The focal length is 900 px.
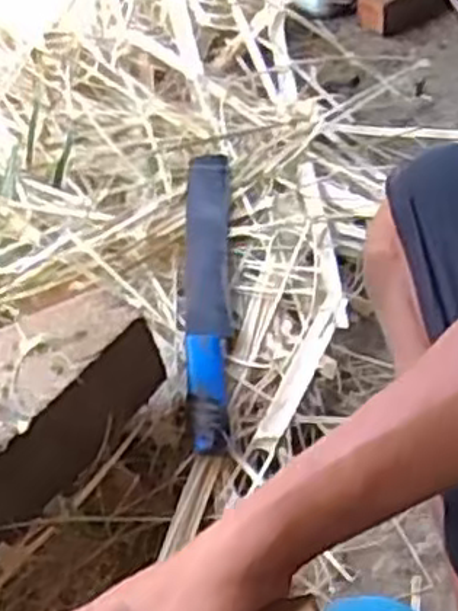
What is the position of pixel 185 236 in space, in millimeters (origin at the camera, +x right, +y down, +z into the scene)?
(-45, -71, 984)

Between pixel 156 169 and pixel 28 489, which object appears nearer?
pixel 28 489

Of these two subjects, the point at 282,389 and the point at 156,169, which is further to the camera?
the point at 156,169

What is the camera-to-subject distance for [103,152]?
1053mm

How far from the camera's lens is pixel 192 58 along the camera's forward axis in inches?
46.33

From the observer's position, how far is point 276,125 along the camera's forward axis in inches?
43.04

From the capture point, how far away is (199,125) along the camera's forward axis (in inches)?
43.14

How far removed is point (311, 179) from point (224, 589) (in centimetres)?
69.2

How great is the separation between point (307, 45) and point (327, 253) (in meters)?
0.411

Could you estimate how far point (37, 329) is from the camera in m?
0.785

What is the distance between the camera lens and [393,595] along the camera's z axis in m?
0.754

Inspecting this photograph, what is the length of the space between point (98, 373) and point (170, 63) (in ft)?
1.731

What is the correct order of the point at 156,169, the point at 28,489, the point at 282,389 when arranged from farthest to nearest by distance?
the point at 156,169 → the point at 282,389 → the point at 28,489

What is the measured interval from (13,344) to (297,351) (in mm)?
274

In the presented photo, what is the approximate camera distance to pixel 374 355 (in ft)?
2.994

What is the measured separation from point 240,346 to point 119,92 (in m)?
0.361

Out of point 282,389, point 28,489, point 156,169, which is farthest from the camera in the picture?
point 156,169

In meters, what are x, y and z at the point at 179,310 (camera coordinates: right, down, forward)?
(-0.050, 0.007, 0.941)

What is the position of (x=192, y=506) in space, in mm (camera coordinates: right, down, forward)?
(-34, 183, 808)

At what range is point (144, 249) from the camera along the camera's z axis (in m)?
0.972

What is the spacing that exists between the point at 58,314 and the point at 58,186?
0.859ft

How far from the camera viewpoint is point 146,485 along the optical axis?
2.653ft
